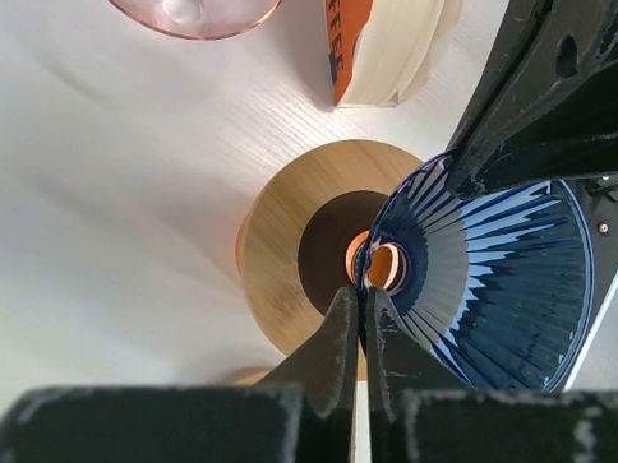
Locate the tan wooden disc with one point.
[278, 237]
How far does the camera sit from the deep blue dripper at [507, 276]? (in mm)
about 193 mm
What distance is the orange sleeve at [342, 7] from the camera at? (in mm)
about 352 mm
